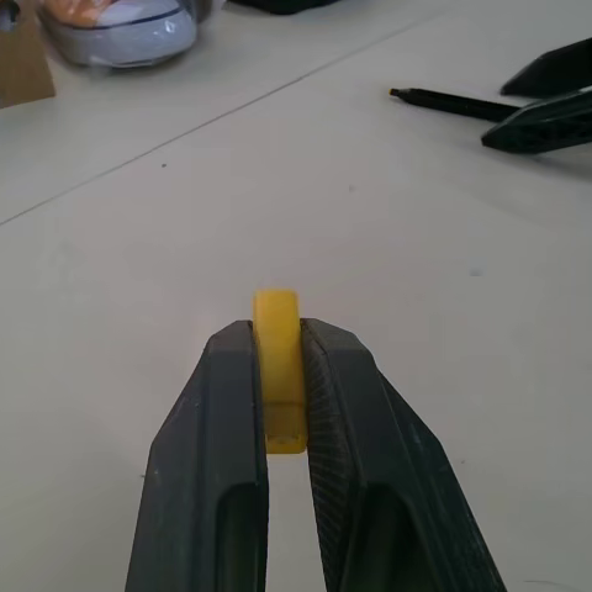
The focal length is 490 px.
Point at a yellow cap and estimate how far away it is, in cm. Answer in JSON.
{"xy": [276, 308], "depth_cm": 9.5}
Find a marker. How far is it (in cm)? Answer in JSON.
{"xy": [447, 104], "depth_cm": 30.4}
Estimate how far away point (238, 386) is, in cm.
7.1
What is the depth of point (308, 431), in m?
0.087
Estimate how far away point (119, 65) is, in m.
0.377
